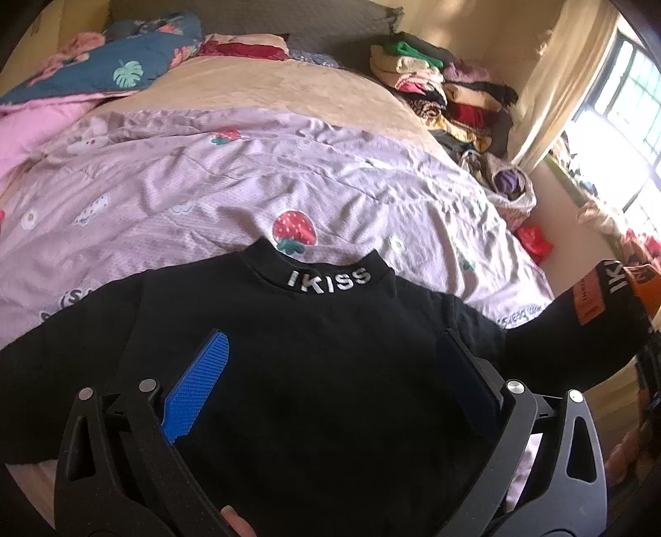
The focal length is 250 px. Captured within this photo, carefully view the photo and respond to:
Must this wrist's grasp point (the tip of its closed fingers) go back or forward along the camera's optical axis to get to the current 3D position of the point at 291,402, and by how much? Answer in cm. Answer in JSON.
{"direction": "forward", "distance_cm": 5.5}

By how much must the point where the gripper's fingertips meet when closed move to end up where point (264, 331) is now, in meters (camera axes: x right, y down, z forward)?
(-0.056, 0.024, 0.081)

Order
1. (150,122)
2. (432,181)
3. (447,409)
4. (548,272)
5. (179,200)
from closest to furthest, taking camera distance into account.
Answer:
(447,409) < (179,200) < (150,122) < (432,181) < (548,272)

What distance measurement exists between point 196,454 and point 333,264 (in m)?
0.243

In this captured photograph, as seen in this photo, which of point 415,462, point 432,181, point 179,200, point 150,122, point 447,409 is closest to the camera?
point 415,462

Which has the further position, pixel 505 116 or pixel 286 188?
pixel 505 116

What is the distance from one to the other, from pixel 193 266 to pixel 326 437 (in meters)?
0.198

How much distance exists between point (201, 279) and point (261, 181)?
0.187 metres

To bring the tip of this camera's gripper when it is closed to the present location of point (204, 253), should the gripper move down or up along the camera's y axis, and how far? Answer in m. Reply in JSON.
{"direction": "up", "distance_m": 0.045}

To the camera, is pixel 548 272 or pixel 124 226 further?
pixel 548 272

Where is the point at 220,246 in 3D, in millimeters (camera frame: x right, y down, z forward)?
(-120, -19, 263)

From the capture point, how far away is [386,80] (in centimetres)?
122.1

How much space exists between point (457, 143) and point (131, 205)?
169.2 cm

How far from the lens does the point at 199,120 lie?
14.23 inches

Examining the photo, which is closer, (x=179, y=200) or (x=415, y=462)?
(x=415, y=462)

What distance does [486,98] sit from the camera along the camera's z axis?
1197 mm

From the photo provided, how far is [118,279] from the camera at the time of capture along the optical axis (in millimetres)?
196

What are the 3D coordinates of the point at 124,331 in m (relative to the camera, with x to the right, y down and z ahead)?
(-0.179, 0.059, 0.163)

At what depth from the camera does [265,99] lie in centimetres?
60.1

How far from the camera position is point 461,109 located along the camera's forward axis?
1.207 m

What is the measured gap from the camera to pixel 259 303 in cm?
22.5

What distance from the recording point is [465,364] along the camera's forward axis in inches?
3.14

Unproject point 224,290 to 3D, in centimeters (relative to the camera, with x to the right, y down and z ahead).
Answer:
(-9.7, 2.4, 22.1)

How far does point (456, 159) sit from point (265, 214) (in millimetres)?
1470

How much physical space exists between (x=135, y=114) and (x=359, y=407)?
63.2cm

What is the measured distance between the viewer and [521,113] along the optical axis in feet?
3.735

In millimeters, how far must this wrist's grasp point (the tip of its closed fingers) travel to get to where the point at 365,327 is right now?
126
